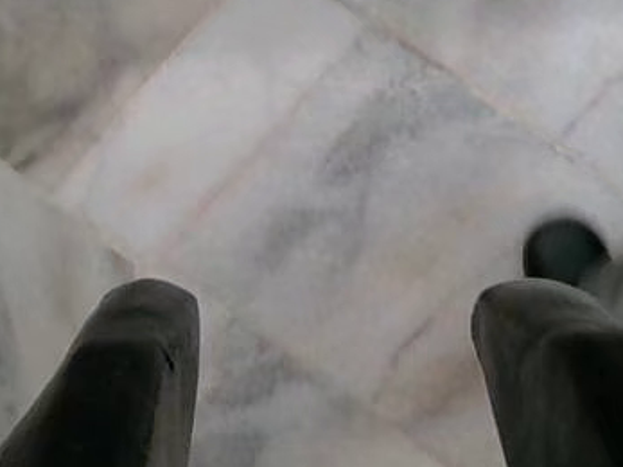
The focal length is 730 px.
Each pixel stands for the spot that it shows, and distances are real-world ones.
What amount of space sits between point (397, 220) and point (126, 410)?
56.1 centimetres

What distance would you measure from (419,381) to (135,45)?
15.23 inches

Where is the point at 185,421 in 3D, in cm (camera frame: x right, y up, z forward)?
(-1.5, -2.2, 8.6)

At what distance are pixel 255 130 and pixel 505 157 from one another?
0.692 feet

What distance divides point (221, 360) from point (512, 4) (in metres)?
0.389

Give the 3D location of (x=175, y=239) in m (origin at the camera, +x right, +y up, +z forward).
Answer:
(-0.126, -0.006, 0.662)

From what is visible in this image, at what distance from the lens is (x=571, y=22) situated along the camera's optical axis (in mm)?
576

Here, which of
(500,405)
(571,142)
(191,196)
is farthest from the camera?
(191,196)

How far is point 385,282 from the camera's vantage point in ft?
2.044

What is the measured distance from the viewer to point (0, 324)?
0.712 m

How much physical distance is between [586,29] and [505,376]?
545 millimetres

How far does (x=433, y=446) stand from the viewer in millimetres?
623

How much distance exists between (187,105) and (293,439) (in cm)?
31.3

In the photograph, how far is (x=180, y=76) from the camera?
64.7 cm

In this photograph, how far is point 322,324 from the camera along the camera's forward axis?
63.8 centimetres

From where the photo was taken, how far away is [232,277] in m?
0.653

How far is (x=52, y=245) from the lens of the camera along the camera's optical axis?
689 mm

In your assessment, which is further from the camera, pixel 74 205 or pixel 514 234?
pixel 74 205

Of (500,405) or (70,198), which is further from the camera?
(70,198)

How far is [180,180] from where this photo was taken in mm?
656

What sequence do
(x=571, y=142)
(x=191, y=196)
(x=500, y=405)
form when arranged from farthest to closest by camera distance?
(x=191, y=196)
(x=571, y=142)
(x=500, y=405)

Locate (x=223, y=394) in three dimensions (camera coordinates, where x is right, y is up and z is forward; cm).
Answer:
(-8.2, -14.8, 66.3)
